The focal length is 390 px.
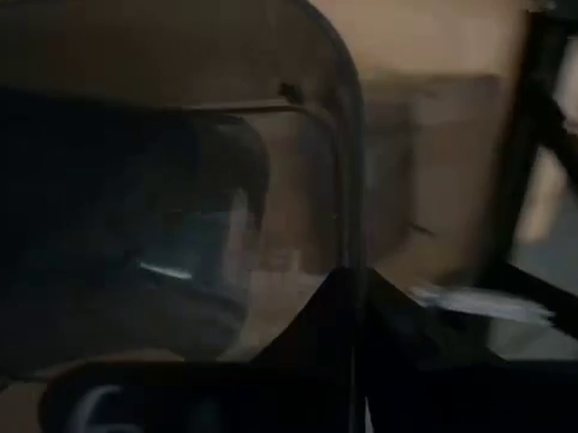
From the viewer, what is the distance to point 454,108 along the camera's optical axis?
387 mm

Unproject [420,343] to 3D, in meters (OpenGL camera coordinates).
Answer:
(0.022, -0.021, -0.062)

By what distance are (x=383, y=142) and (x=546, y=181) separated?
31.7cm

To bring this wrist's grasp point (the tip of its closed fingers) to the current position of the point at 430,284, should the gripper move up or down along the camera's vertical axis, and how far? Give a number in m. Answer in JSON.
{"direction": "down", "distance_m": 0.064}

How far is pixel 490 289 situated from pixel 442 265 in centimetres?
7.2

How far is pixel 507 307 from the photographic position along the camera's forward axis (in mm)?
437

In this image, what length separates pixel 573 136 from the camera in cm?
39.3

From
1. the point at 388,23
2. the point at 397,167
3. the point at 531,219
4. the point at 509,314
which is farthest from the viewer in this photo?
the point at 531,219

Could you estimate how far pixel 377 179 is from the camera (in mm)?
364

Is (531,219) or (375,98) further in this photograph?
(531,219)

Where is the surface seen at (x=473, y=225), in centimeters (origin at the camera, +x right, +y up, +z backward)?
(23.7, -1.2, -48.1)

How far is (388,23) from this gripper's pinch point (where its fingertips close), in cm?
27.3

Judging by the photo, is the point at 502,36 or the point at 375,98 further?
the point at 502,36

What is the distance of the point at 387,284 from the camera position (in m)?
0.09

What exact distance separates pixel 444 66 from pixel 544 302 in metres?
0.29

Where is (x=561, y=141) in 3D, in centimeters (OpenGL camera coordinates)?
(29.4, 8.1, -39.6)

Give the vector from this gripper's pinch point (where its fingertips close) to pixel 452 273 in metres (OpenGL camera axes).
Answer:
(0.193, -0.054, -0.381)

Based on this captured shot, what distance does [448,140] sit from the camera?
0.40 meters

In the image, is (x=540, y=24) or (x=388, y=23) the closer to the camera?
(x=388, y=23)

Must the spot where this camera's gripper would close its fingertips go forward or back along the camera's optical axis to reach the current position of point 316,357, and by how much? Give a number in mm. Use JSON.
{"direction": "back", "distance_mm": 49}

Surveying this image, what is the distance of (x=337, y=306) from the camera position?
78 mm

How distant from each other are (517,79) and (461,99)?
0.309 feet

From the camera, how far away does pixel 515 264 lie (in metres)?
0.52

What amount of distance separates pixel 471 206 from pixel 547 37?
7.84 inches

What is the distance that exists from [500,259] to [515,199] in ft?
0.28

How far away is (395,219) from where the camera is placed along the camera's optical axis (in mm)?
397

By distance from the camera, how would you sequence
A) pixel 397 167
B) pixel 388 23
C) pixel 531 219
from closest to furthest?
pixel 388 23
pixel 397 167
pixel 531 219
